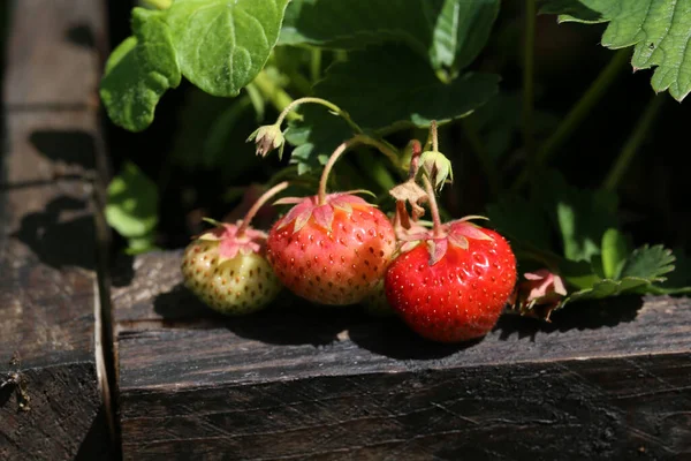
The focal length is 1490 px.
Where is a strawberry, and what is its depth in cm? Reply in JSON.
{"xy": [232, 265], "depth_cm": 36.0}
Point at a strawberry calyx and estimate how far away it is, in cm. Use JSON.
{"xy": [319, 209], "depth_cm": 34.2}
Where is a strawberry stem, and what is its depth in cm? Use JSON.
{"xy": [324, 104], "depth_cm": 36.2}
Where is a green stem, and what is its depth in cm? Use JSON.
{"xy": [577, 113], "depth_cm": 41.1}
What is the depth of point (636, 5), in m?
0.354
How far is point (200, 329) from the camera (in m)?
0.370
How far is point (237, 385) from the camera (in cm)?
34.6
